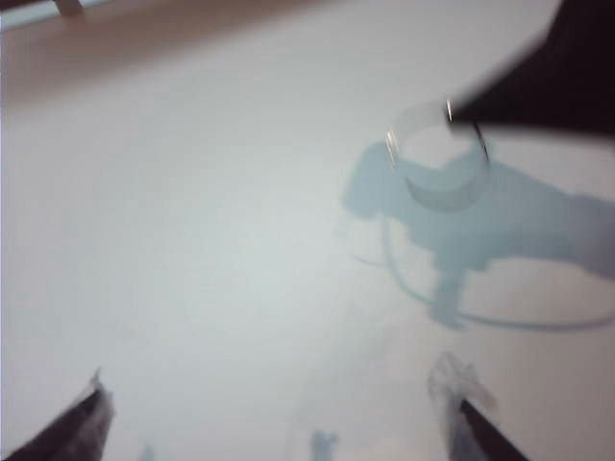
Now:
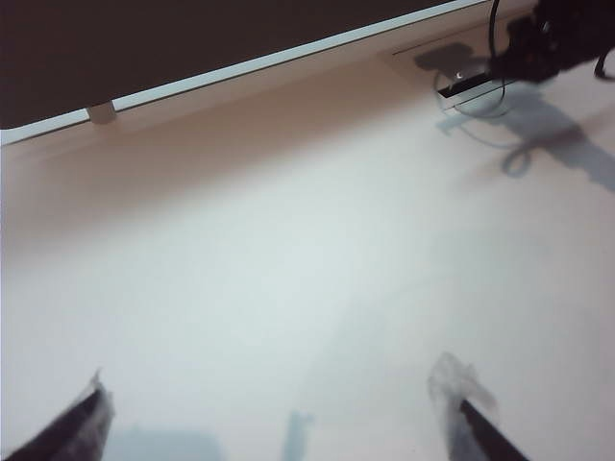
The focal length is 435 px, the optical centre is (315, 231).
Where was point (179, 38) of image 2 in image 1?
out of view
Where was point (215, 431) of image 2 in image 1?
[169, 214]
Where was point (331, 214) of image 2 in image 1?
[269, 76]
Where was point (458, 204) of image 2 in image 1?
[381, 64]
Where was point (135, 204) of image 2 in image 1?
[102, 74]
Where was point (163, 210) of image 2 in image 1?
[126, 78]
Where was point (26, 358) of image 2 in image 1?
[16, 175]
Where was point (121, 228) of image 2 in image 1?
[90, 90]
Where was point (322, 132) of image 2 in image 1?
[265, 18]
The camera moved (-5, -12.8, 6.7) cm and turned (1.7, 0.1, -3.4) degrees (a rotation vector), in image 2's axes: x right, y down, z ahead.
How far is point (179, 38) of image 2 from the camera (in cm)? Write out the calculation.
Same point in image 1: out of view, so can't triangulate
Estimated depth: about 38.5 cm
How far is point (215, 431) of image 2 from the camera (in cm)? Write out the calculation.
Same point in image 1: (169, 214)
Lens distortion: small
Corrected for the turn = (169, 214) rotated by (-1.7, -0.1, 3.4) degrees = (169, 218)
Parallax in y = 218 - 431 = -213 px
Pixels from centre = 218 - 231 = -13 px
Depth = (focal length * move down - pixels from centre * move ahead) / parallax = (435 * (-12.8) - (-13) * 6.7) / (-213) = (-5568 - (-87.1)) / (-213) = -5480.9 / (-213) = 25.7 cm
